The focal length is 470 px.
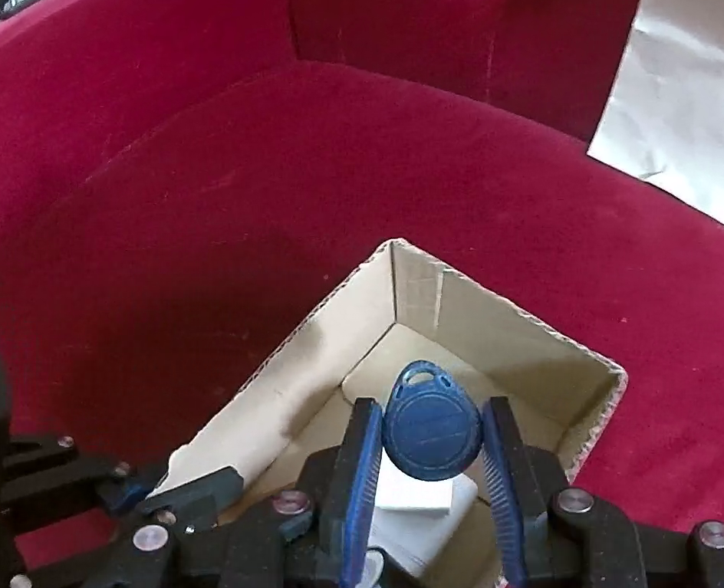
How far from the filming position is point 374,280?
21.8 centimetres

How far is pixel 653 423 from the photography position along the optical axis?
0.209 m

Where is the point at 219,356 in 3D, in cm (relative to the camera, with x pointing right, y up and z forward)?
(-8.5, -3.7, 27.1)

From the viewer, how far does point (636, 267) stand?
0.269m

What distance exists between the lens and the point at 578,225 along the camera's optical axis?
298mm

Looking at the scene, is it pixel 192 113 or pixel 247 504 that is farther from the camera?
pixel 192 113

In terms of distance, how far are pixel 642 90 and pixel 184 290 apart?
0.369 meters

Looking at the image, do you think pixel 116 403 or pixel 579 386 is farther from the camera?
pixel 116 403

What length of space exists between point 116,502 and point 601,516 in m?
0.161

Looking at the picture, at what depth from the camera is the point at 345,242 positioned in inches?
12.32

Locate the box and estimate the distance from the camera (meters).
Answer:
(518,342), 0.197 meters

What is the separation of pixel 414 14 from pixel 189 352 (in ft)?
1.227

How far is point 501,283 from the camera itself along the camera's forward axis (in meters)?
0.277

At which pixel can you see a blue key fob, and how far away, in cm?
(430, 430), 10.4 cm

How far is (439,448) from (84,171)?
462 millimetres

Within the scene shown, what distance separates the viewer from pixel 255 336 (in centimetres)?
27.7

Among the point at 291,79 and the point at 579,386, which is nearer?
the point at 579,386

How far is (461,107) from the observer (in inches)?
15.93

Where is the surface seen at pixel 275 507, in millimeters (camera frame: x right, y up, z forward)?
(-16, -37, 75)
